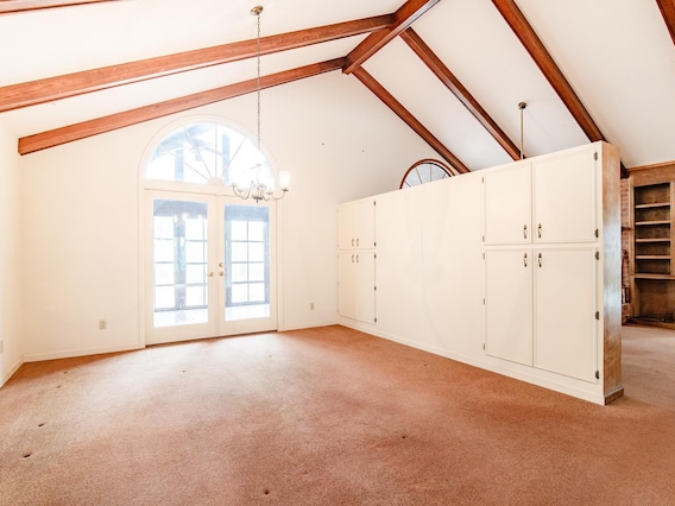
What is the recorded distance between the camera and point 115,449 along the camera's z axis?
7.10 ft

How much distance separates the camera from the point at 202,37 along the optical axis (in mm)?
3133

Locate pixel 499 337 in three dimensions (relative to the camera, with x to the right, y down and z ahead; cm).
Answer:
(166, 87, 361)

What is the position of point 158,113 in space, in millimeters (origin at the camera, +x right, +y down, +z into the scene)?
(-2270, -1769, 4374)

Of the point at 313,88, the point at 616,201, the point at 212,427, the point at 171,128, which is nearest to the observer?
the point at 212,427

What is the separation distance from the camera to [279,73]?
16.3ft

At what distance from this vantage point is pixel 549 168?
3159 millimetres

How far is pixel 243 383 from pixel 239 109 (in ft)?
12.8

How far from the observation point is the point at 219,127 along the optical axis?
16.7 feet

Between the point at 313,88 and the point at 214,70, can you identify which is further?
the point at 313,88

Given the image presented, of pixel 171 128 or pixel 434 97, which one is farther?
pixel 434 97

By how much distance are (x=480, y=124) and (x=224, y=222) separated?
447 cm

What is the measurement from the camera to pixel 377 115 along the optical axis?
21.2 ft

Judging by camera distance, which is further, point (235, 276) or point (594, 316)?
point (235, 276)

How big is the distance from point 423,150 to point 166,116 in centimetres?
461

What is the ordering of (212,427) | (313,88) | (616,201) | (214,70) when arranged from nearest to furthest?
1. (212,427)
2. (616,201)
3. (214,70)
4. (313,88)

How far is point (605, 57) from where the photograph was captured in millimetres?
4242

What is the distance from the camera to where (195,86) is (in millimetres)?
4228

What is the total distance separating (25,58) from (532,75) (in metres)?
5.49

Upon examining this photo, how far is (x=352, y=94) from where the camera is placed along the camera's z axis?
6201 mm

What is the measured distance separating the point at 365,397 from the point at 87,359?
333 centimetres

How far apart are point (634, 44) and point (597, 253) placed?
2.87 meters

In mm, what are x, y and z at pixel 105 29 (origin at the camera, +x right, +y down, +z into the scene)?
(-1658, -1596, 2453)
